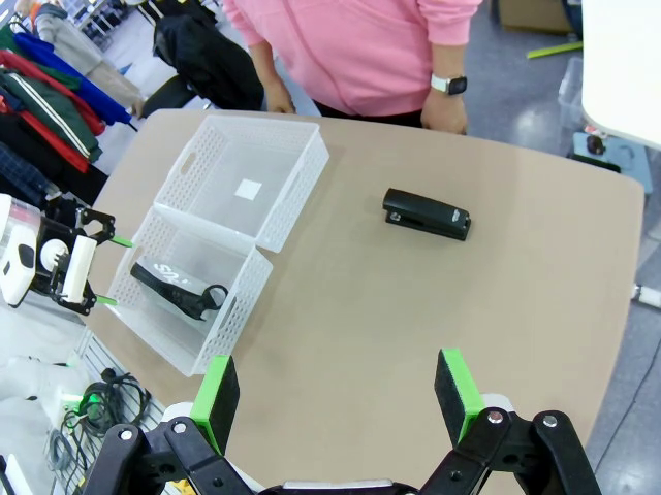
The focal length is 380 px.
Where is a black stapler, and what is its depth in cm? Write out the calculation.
Location: (409, 210)
Edges: (383, 203), (469, 225)
Apparent span = sqrt((469 - 383)**2 + (225 - 203)**2) = 89 px
Physical span ~ 11.6 cm
Distance = focal length * physical span / apparent span = 380 * 11.6 / 89 = 49.5 cm
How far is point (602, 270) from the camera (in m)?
0.387
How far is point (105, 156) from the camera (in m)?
2.799
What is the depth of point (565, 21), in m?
1.499
